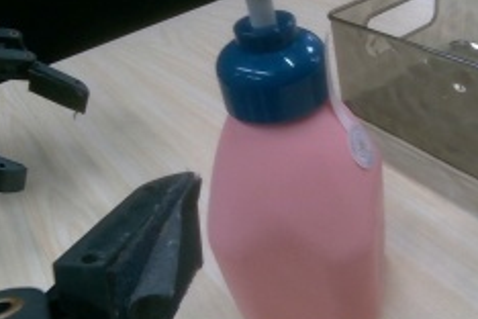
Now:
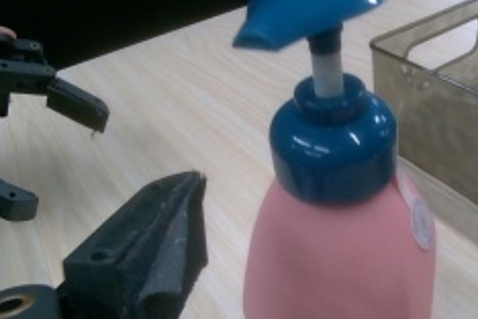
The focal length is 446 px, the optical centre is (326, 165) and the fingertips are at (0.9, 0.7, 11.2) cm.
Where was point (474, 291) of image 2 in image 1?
[431, 231]
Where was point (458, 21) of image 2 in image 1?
out of view
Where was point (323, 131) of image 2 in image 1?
[261, 56]
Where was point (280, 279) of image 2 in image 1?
[236, 199]
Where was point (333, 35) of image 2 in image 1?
out of view
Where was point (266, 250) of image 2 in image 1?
[223, 176]
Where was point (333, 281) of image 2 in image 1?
[281, 195]
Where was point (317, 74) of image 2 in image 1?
[251, 7]
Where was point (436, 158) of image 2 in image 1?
[397, 120]
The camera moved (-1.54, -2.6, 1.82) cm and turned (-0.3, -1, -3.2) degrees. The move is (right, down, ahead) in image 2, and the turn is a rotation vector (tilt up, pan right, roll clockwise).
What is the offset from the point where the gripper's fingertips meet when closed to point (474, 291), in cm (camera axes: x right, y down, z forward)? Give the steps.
Match in image 1: (431, 231)
Lens distortion: small
Without the rotation = (431, 231) rotated by (0.3, 1, 3.2) degrees = (435, 235)
Disparity in y = 235 - 291 = -56 px
Pixels from centre = 235 - 165 = 70 px
Depth = (focal length * move down - pixels from centre * move ahead) / disparity = (446 * (-2.6) - 70 * 1.82) / (-56) = (-1159.6 - 127.4) / (-56) = -1287 / (-56) = 23.0 cm
Right of the camera = (x - centre x) * depth / focal length = (474 - 326) * 23.0 / 446 = 7.6 cm
Down from the camera = (y - centre y) * depth / focal length = (291 - 165) * 23.0 / 446 = 6.5 cm
From the fingertips = (right, down, depth) - fingertips = (7.6, 6.5, 23.0) - (0.9, 0.7, 11.2) = (6.7, 5.8, 11.8) cm
Between the fingers? no
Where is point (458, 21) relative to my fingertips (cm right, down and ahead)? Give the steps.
Match in image 1: out of view, so can't triangulate
Depth: about 32.8 cm
Right of the camera = (x - centre x) * depth / focal length = (458 - 326) * 32.8 / 446 = 9.7 cm
Down from the camera = (y - centre y) * depth / focal length = (21 - 165) * 32.8 / 446 = -10.6 cm
From the fingertips = (right, down, depth) - fingertips = (9.7, -10.6, 32.8) - (0.9, 0.7, 11.2) = (8.8, -11.3, 21.6) cm
Between the fingers? no
